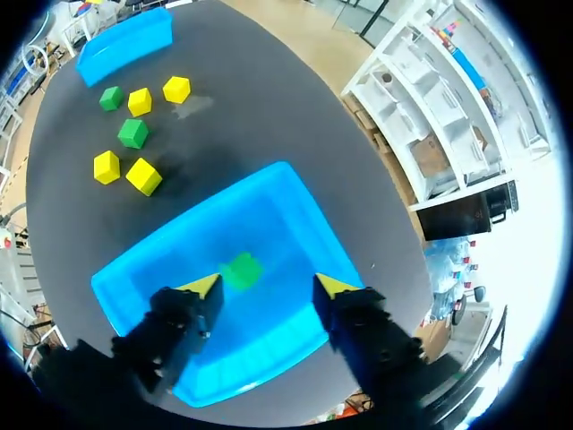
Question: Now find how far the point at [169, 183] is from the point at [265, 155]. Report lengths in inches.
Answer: 5.1

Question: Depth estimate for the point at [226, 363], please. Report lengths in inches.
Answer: 6.4

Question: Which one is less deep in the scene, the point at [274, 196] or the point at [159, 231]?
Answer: point at [159, 231]

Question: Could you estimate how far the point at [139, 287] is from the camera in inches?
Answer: 6.7

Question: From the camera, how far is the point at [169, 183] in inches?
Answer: 8.2

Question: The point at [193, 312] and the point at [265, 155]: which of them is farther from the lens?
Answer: point at [265, 155]

